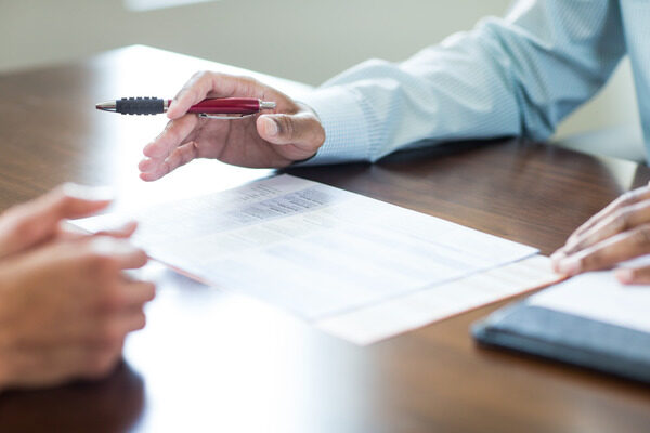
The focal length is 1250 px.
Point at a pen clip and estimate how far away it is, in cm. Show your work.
Location: (223, 117)
Endpoints: (198, 116), (254, 115)
Size in pixels = √((254 − 198)² + (116 − 115)²) = 56 px
True size ≈ 4.3 cm
Distance from the camera = focal length × true size ÷ size in pixels = 1250 × 4.3 ÷ 56 = 96.0 cm
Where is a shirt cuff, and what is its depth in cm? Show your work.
Location: (338, 126)
Endpoints: (330, 87), (346, 161)
Size in pixels = √((346 − 330)² + (161 − 87)²) = 76 px
True size ≈ 6.4 cm
Distance from the camera = focal length × true size ÷ size in pixels = 1250 × 6.4 ÷ 76 = 105.3 cm
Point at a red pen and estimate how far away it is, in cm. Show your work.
Location: (200, 108)
Endpoints: (96, 106), (274, 106)
Size in pixels = 274 − 96 = 178 px
True size ≈ 13.9 cm
Distance from the camera = focal length × true size ÷ size in pixels = 1250 × 13.9 ÷ 178 = 97.6 cm
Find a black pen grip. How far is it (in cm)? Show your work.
Location: (140, 105)
Endpoints: (115, 106), (164, 105)
Size in pixels = √((164 − 115)² + (106 − 105)²) = 49 px
True size ≈ 3.8 cm
Distance from the camera = focal length × true size ÷ size in pixels = 1250 × 3.8 ÷ 49 = 96.9 cm
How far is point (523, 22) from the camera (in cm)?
126.1
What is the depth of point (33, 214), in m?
0.740
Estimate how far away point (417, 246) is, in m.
0.857
